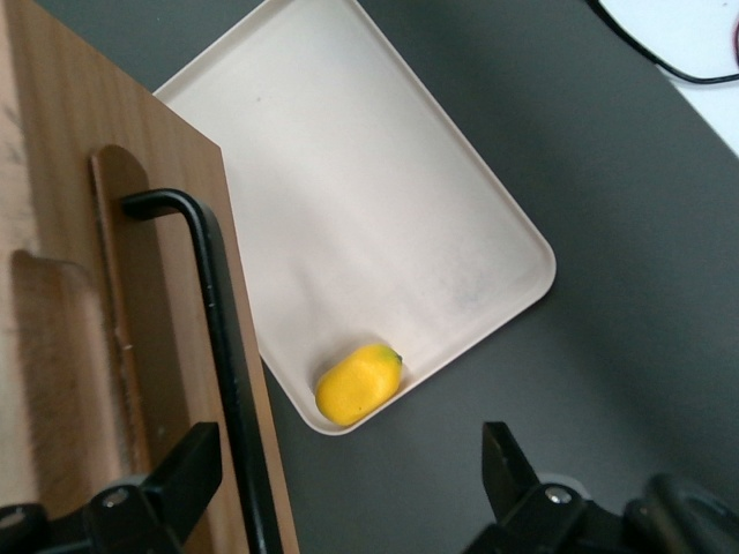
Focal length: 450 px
Question: what's the gap in depth from the surface at (x=156, y=412) to the surface at (x=454, y=174)
Reply in plain English.
Answer: Along the optical axis, the surface at (x=454, y=174) is offset behind the surface at (x=156, y=412) by 9.8in.

Question: Compared with the surface at (x=62, y=441), is the surface at (x=624, y=264) closer to the camera? Return a boolean.
Answer: False

Question: Is the surface at (x=170, y=177) or the surface at (x=343, y=526) the nearer one? Reply in plain English.
Answer: Of the two, the surface at (x=170, y=177) and the surface at (x=343, y=526), the one nearest the camera is the surface at (x=170, y=177).

Question: Compute the depth of the surface at (x=109, y=257) in camera coordinates. Reply in plain English.
Answer: Measured from the camera, the surface at (x=109, y=257) is 6.0in away.

Question: The surface at (x=343, y=526) to the surface at (x=156, y=412), how far? Reply in plain English.
Answer: The surface at (x=343, y=526) and the surface at (x=156, y=412) sit about 12.5in from each other.

